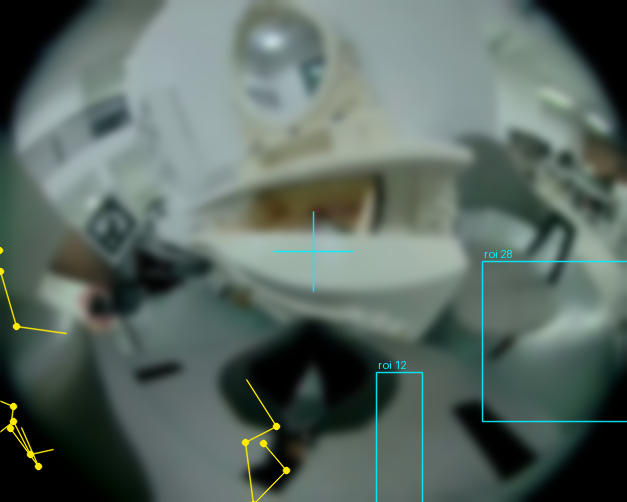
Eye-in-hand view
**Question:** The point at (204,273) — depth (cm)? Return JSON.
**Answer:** {"estimate_cm": 21.8}

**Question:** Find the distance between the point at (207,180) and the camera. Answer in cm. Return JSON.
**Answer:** {"estimate_cm": 105.0}

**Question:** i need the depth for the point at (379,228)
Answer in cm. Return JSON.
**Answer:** {"estimate_cm": 29.9}

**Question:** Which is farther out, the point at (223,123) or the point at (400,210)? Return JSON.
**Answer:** {"estimate": "point at (223,123)"}

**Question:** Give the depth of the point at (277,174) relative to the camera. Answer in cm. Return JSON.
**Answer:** {"estimate_cm": 28.5}

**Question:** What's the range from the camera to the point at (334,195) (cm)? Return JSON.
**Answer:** {"estimate_cm": 36.5}

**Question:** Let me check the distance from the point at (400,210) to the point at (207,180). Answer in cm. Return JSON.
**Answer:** {"estimate_cm": 144.0}

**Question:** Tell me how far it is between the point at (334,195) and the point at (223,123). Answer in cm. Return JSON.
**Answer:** {"estimate_cm": 96.0}

